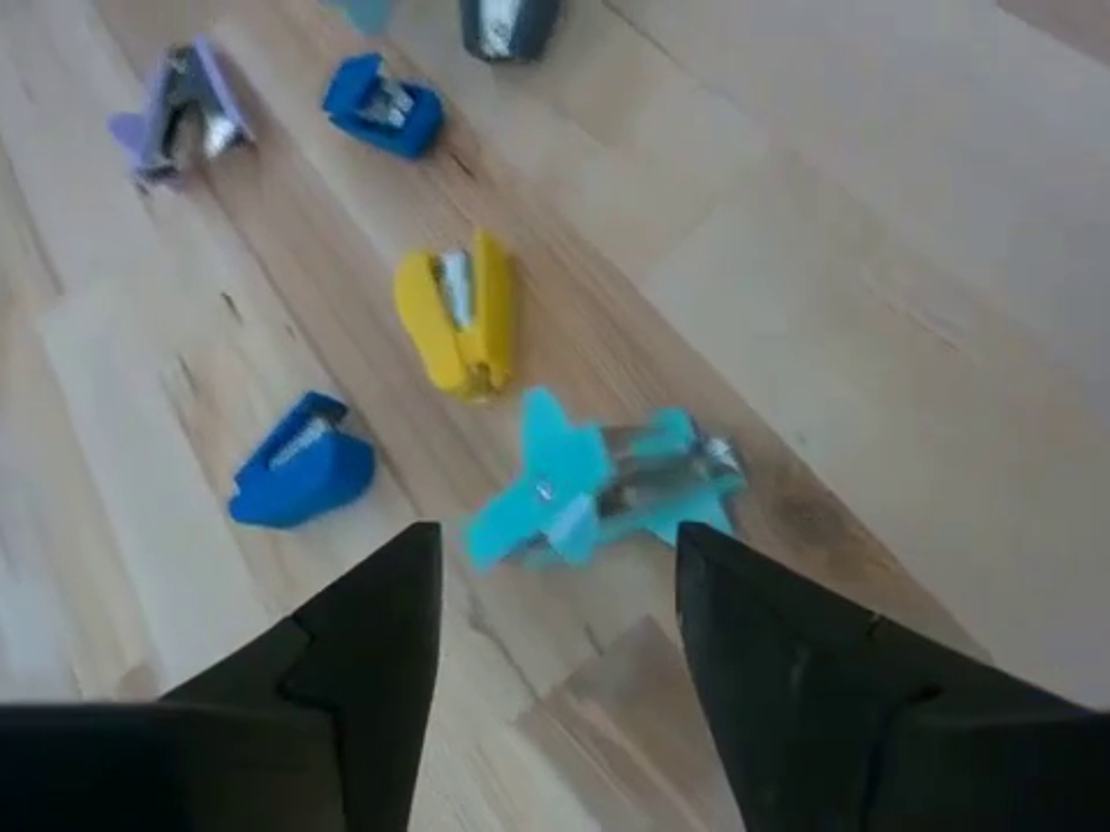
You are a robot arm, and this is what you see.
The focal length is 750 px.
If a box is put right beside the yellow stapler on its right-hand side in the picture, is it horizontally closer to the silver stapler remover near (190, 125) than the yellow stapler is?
no
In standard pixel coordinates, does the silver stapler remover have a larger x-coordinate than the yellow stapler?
no
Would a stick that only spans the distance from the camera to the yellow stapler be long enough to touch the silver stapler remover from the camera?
no
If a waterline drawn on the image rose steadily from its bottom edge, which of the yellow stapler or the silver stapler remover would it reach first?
the yellow stapler
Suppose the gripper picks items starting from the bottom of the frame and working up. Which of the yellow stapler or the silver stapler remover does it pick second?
the silver stapler remover
